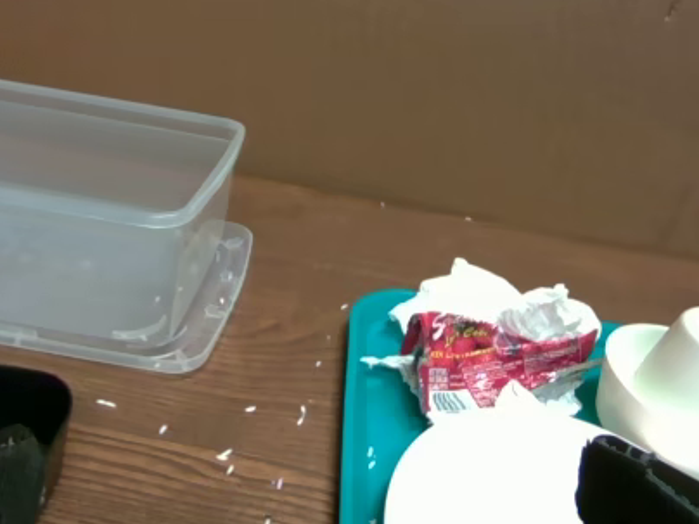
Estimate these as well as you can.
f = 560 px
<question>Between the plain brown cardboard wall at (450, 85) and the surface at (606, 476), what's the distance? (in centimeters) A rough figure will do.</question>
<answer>52</answer>
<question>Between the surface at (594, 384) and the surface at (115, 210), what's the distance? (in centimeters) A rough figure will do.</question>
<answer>31</answer>
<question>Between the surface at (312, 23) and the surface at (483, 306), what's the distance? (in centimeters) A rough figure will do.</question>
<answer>32</answer>
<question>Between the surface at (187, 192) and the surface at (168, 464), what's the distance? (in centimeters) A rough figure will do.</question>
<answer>25</answer>
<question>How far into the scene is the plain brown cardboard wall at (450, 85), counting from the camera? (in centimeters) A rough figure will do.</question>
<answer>56</answer>
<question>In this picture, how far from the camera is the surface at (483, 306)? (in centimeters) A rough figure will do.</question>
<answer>39</answer>
